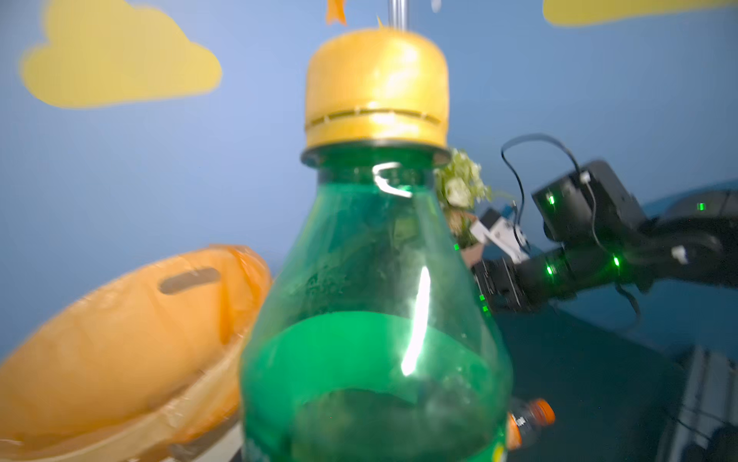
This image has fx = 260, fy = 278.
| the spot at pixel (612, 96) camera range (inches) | 18.0 |
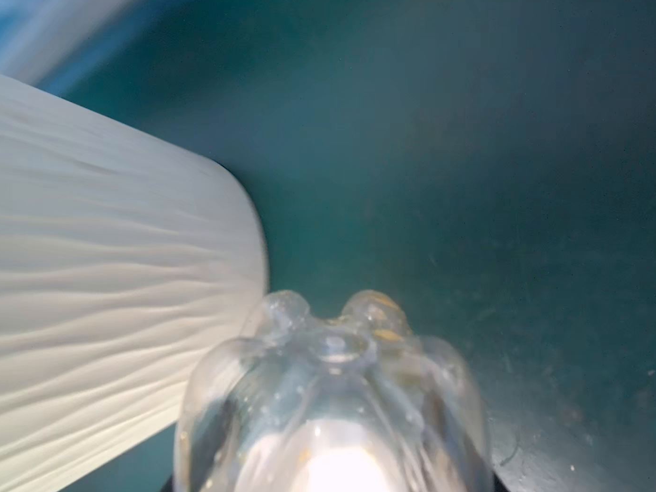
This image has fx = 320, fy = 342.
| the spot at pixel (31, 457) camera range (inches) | 4.9 |
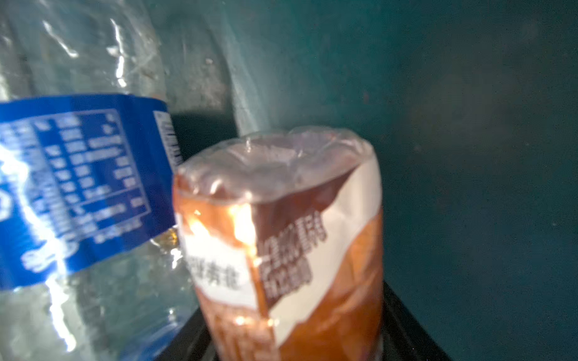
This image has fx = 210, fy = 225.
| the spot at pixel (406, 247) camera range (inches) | 4.2 |
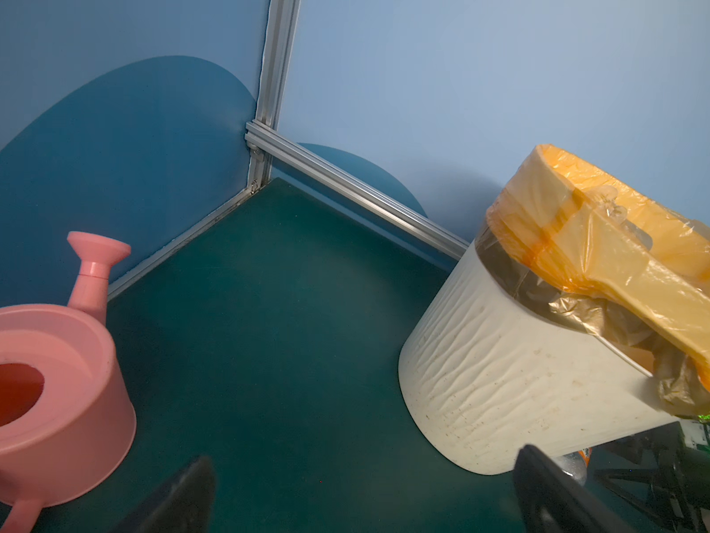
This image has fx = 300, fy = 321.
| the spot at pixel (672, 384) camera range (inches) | 7.2 |
